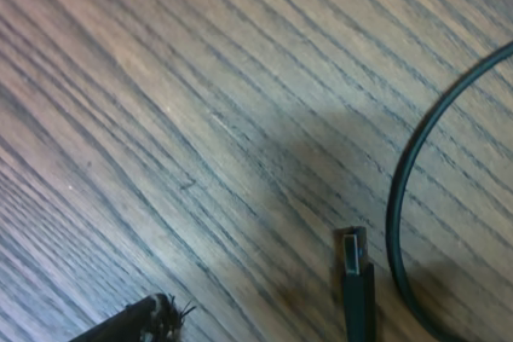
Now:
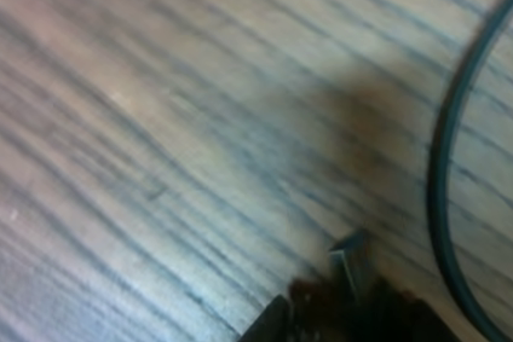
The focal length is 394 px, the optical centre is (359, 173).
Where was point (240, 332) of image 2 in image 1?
[234, 298]
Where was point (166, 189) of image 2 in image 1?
[195, 182]
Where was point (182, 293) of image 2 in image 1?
[193, 262]
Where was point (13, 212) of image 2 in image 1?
[69, 185]
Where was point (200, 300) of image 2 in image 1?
[206, 269]
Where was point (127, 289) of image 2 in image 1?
[150, 255]
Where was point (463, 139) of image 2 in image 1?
[415, 175]
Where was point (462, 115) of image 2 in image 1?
[417, 157]
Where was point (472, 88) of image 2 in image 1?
[425, 140]
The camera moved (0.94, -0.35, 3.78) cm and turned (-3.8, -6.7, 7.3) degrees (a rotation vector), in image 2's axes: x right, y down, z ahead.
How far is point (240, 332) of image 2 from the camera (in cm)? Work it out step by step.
Same point in image 1: (234, 298)
Lens distortion: small
With the camera's turn undone = (234, 298) rotated by (3.8, 6.7, -7.3) degrees = (299, 278)
Shift in x = 299 - 240 = 59 px
Pixels from centre = 299 - 359 = -60 px
Depth = (focal length * move right - pixels from centre * move ahead) / shift = (394 * 0.94 - (-60) * 3.78) / 59 = (370.36 - (-226.8)) / 59 = 597.16 / 59 = 10.1 cm
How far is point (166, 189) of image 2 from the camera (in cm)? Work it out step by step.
Same point in image 1: (195, 182)
Lens distortion: small
With the camera's turn undone = (195, 182) rotated by (3.8, 6.7, -7.3) degrees = (248, 173)
Shift in x = 248 - 166 = 82 px
Pixels from centre = 248 - 359 = -111 px
Depth = (focal length * move right - pixels from centre * move ahead) / shift = (394 * 0.94 - (-111) * 3.78) / 82 = (370.36 - (-419.58)) / 82 = 789.94 / 82 = 9.6 cm
